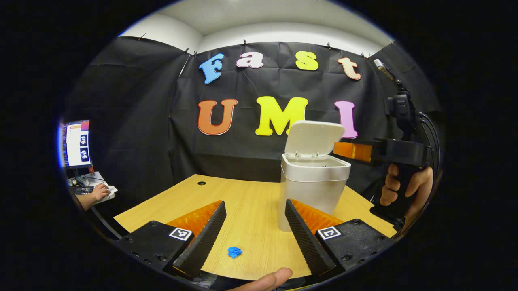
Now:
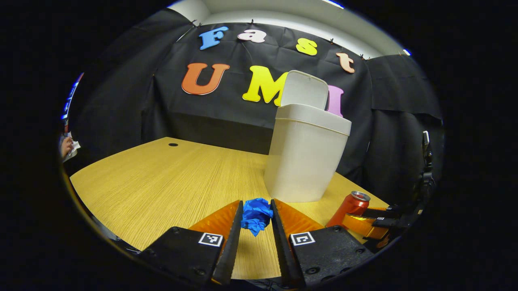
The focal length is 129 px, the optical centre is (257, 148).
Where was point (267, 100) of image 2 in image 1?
[279, 132]
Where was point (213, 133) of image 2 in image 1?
[236, 168]
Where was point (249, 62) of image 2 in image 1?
[255, 93]
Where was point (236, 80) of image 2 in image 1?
[247, 115]
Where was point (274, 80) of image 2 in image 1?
[282, 109]
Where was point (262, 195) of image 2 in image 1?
[274, 228]
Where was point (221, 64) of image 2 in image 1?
[229, 100]
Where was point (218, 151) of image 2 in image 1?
[242, 185]
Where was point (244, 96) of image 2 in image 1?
[257, 131]
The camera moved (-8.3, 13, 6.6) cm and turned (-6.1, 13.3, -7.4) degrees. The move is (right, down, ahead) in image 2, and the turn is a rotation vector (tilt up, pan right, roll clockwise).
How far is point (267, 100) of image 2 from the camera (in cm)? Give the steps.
In image 1: (279, 132)
Lens distortion: too large to triangulate
Estimated depth: about 70.9 cm
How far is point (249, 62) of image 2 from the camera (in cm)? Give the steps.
In image 1: (255, 93)
Lens distortion: too large to triangulate
Estimated depth: about 65.3 cm
